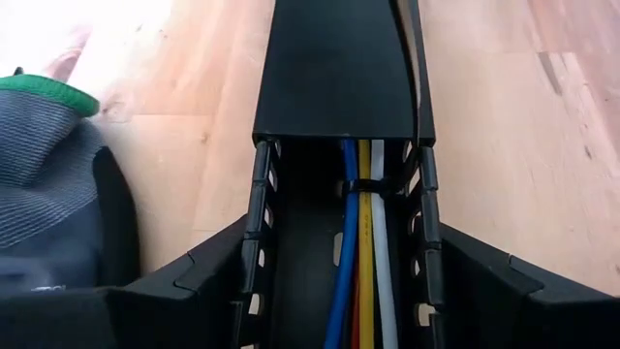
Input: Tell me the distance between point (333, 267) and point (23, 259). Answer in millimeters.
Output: 100 mm
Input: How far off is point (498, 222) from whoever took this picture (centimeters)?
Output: 12.3 cm
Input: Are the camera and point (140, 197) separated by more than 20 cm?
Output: no
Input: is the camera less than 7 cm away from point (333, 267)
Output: no
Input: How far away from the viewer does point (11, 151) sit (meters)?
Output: 0.109 m
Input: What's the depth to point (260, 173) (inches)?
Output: 3.5 in
